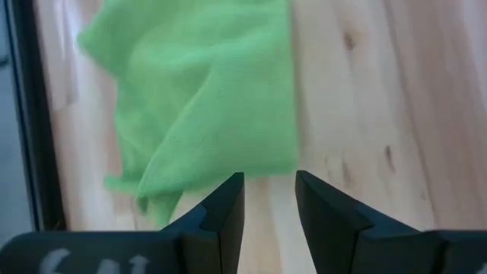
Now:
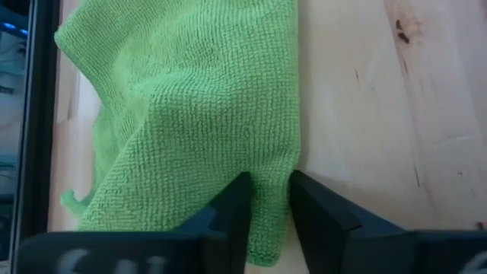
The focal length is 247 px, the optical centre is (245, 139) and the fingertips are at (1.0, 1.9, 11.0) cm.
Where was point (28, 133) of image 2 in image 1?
[29, 119]
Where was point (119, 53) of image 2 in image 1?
[139, 47]
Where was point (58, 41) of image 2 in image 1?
[84, 45]
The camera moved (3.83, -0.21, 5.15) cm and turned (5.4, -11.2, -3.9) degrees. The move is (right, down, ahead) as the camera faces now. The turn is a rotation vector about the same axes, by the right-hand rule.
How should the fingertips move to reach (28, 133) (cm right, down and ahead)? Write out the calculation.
Same point in image 1: (29, 119)
Lens distortion: small
Corrected for the turn = (29, 119) rotated by (-5.4, 11.2, 3.9) degrees = (104, 132)
Disparity in x = 104 − 28 = 76 px
Pixels from centre = 104 − 245 = -141 px
Depth = (focal length × move right − pixels from centre × move ahead) ÷ disparity = (247 × 3.83 − (-141) × 5.15) ÷ 76 = (946.01 − (-726.15)) ÷ 76 = 1672.16 ÷ 76 = 22.0 cm
Right of the camera ≈ -19.6 cm
Down from the camera ≈ -0.5 cm
From the fingertips = (right, down, depth) − fingertips = (-19.6, -0.5, 22.0) − (1.0, 1.9, 11.0) = (-20.6, -2.4, 11.0) cm
Between the fingers? no
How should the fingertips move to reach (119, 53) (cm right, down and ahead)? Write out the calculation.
Same point in image 1: (139, 47)
Lens distortion: small
Corrected for the turn = (139, 47) rotated by (-5.4, 11.2, 3.9) degrees = (200, 72)
Disparity in x = 200 − 119 = 81 px
Pixels from centre = 200 − 245 = -45 px
Depth = (focal length × move right − pixels from centre × move ahead) ÷ disparity = (247 × 3.83 − (-45) × 5.15) ÷ 81 = (946.01 − (-231.75)) ÷ 81 = 1177.76 ÷ 81 = 14.5 cm
Right of the camera = (x − centre x) × depth ÷ focal length = (119 − 245) × 14.5 ÷ 247 = -7.4 cm
Down from the camera = (y − centre y) × depth ÷ focal length = (53 − 139) × 14.5 ÷ 247 = -5.0 cm
From the fingertips = (right, down, depth) − fingertips = (-7.4, -5.0, 14.5) − (1.0, 1.9, 11.0) = (-8.4, -6.9, 3.5) cm
Between the fingers? no
